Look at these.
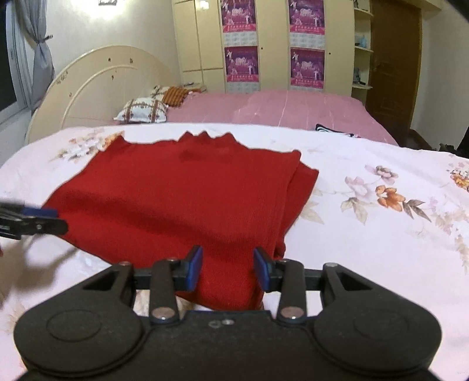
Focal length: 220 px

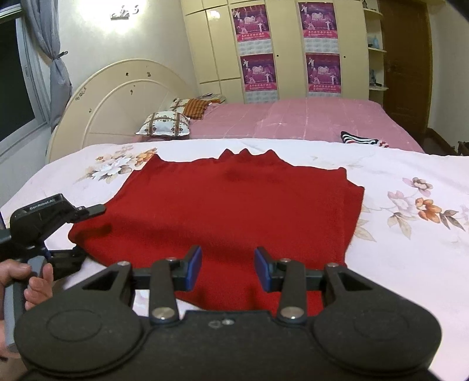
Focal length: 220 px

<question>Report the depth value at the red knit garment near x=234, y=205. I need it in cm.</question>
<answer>28.6</answer>
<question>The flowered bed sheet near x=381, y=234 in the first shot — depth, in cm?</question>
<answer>21.1</answer>
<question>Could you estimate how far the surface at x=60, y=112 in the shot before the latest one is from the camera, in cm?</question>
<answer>101.0</answer>
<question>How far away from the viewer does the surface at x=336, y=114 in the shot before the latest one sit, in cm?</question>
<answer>119.3</answer>
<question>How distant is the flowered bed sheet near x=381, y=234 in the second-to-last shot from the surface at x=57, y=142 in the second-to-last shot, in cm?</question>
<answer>88.4</answer>
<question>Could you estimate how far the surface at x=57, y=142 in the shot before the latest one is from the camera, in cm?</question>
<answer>56.1</answer>
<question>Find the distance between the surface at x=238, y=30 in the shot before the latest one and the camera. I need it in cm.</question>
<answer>189.9</answer>
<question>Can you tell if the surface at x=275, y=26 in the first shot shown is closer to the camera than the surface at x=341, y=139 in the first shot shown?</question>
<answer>no</answer>
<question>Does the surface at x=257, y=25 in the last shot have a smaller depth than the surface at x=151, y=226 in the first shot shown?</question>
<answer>no</answer>
